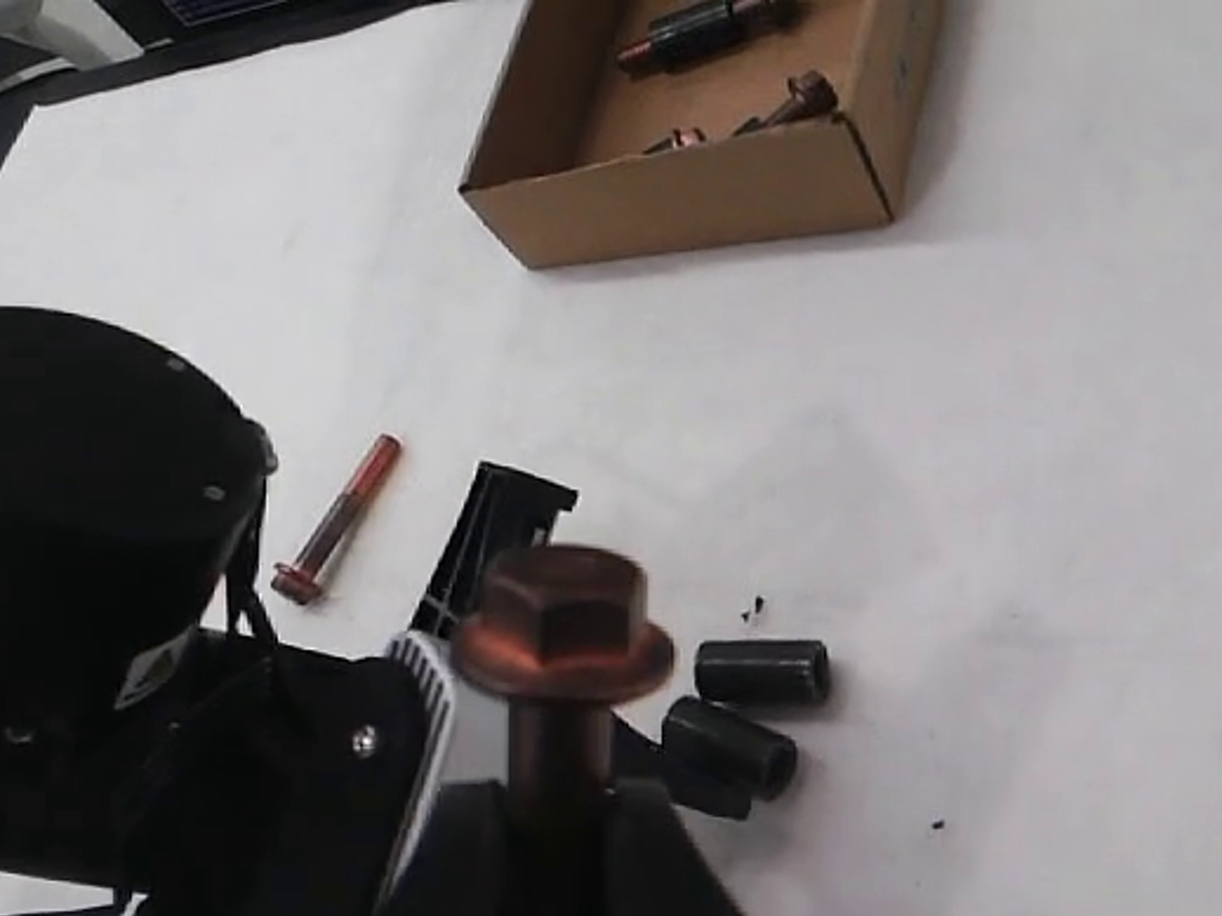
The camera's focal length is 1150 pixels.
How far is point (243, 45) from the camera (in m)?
0.644
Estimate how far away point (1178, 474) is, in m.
0.291
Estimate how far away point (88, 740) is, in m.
0.197
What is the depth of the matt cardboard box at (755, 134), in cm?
39.6
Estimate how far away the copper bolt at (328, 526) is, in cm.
42.7
